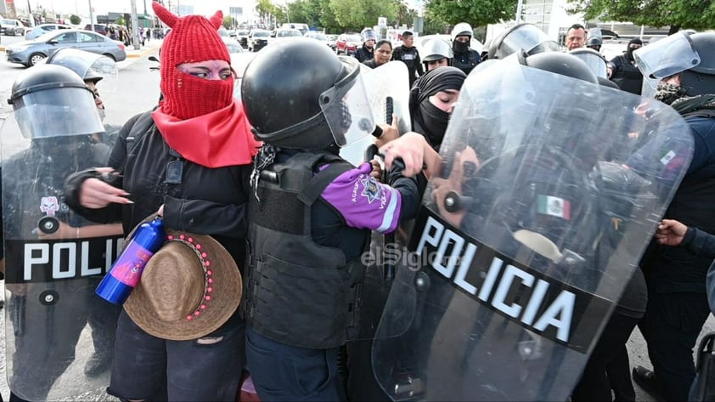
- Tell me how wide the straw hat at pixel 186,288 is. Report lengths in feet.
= 1.0
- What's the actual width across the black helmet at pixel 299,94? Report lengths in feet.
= 0.9
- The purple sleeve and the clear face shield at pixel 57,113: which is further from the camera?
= clear face shield
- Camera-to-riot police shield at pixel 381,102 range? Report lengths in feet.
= 6.6
